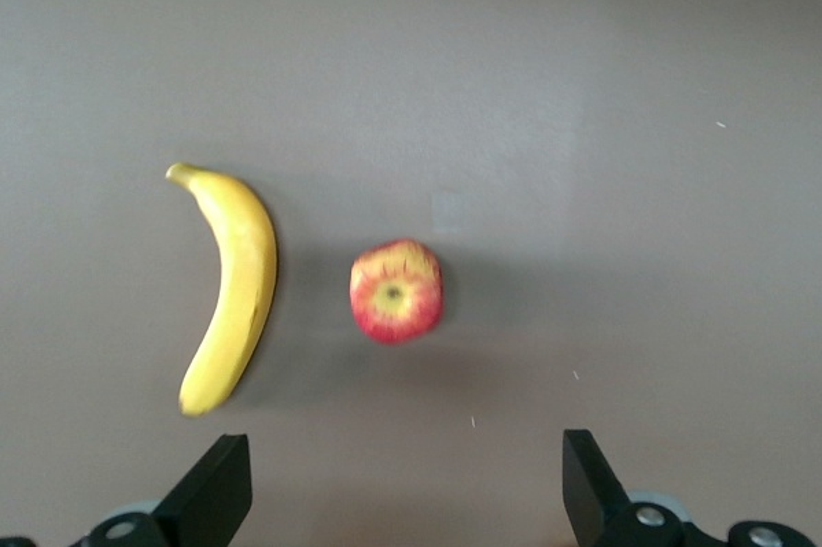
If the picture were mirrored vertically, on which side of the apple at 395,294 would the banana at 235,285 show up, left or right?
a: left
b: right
a: left

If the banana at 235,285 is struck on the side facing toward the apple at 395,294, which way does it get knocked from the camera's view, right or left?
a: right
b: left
b: left

